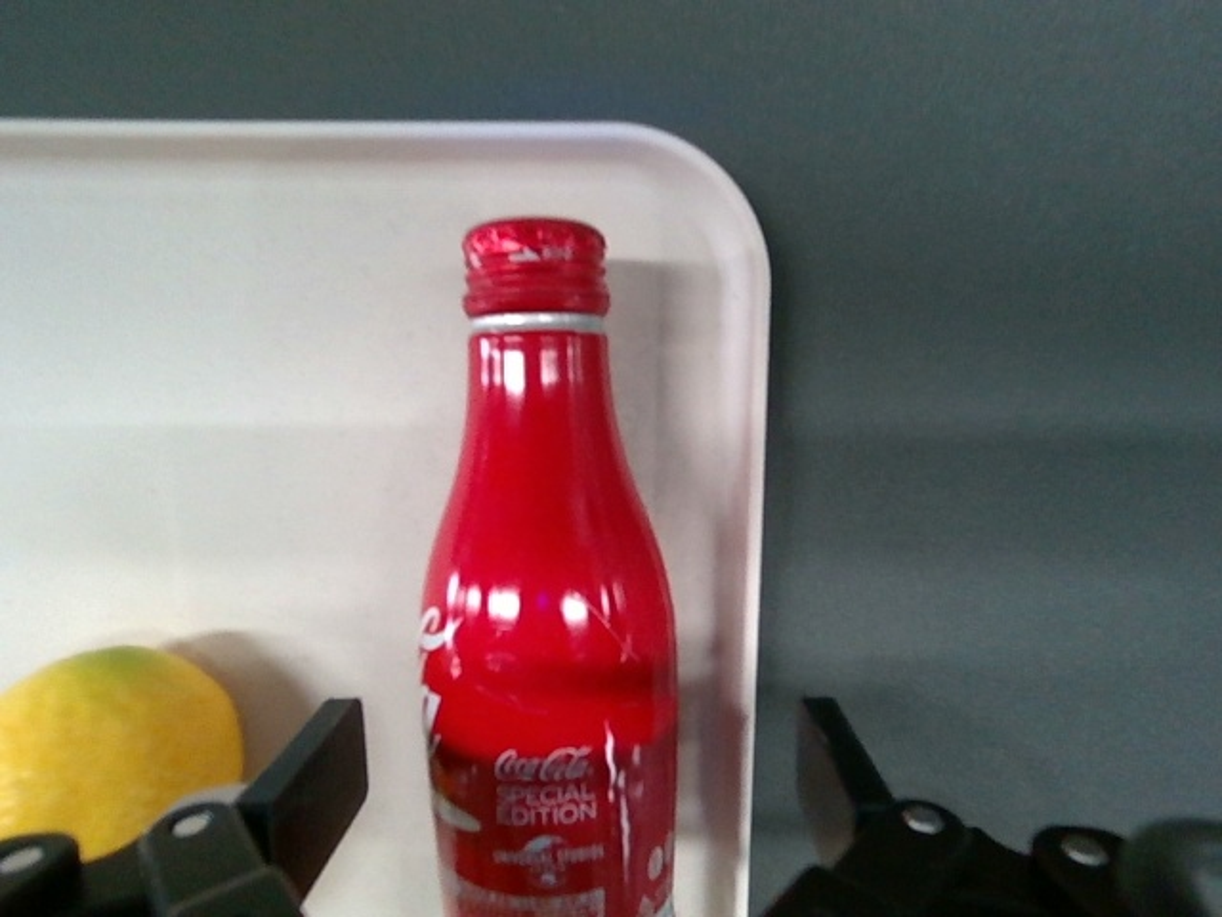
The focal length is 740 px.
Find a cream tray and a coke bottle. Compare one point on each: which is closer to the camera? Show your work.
Cream tray: at (230, 344), depth ≈ 17.6 cm
Coke bottle: at (550, 633), depth ≈ 13.0 cm
Comparison: 13.0 < 17.6
Answer: coke bottle
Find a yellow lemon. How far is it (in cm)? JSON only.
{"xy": [115, 736], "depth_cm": 14.8}
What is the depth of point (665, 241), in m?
0.170
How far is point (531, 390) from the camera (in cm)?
13.5
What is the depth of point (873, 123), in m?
0.168
